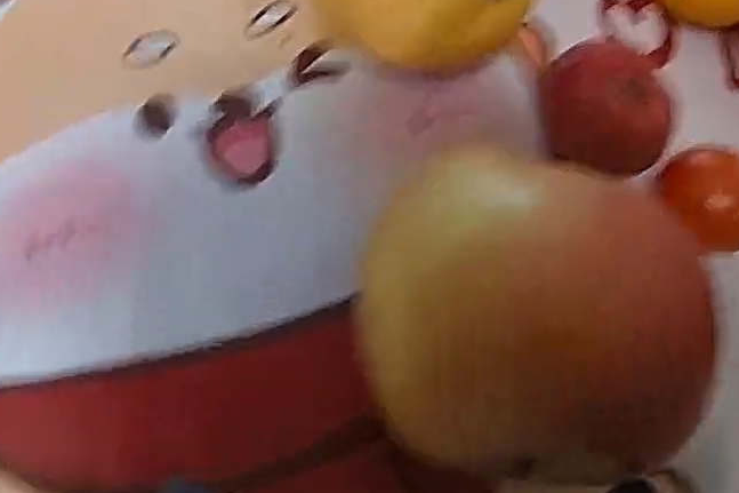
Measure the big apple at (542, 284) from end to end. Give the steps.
Actual size ≈ 5.1 cm
Edges: (518, 475), (558, 164)
Size in pixels = √((558 − 518)² + (475 − 164)²) = 314 px
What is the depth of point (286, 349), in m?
0.148
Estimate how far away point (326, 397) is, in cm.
14.8
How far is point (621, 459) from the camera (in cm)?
11.2
